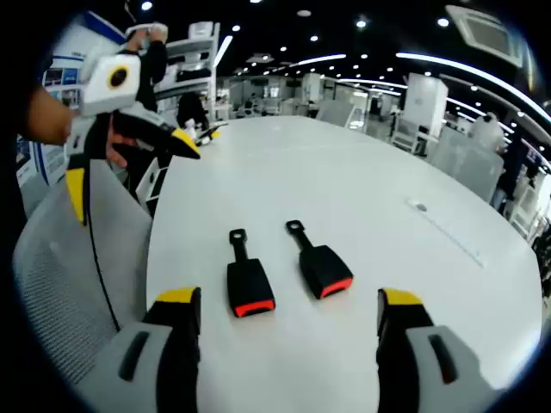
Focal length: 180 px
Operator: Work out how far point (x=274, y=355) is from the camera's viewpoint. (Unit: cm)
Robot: about 17 centimetres
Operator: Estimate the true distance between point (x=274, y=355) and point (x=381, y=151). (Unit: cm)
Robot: about 152 centimetres
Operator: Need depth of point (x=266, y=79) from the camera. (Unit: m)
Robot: about 6.76 metres
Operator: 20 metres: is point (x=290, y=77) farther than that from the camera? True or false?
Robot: false
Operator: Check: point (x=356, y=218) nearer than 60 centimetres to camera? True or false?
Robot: true
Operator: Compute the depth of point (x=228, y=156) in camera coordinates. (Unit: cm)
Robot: about 103 centimetres
